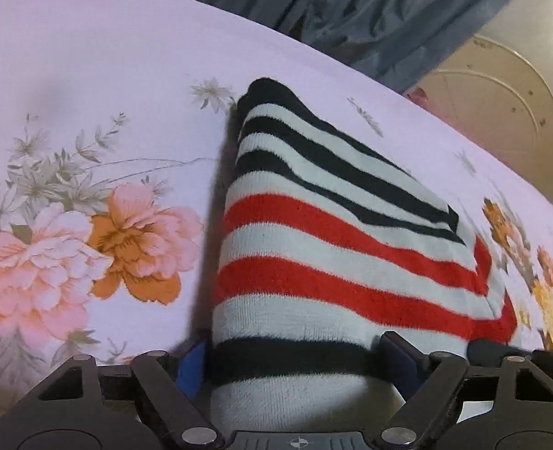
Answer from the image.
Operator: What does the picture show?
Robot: A folded or bunched striped cloth in white, black and red lies on a pale floral sheet in front of a black gripper.
Operator: Please report the distance between the lens and the bed sheet at (72, 91). Report lengths in centimeters. Reply in plain English.
Robot: From the lens, the bed sheet at (72, 91) is about 18.7 centimeters away.
Operator: how far the striped garment at (335, 232) from the bed sheet at (72, 91)
Report lengths in centimeters. Reply in plain English.
Robot: As the crow flies, the striped garment at (335, 232) to the bed sheet at (72, 91) is 19.4 centimeters.
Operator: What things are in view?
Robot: A striped cloth, a floral sheet, a dark grey-blue cloth, part of a beige rounded object and black gripper parts.
Operator: Out of the point at (116, 327) and the striped garment at (335, 232), which one is the farther away? Reply in plain English.
Robot: Ranking the point at (116, 327) and the striped garment at (335, 232) by depth, the farther comes out as the striped garment at (335, 232).
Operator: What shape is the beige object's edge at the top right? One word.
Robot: Curved
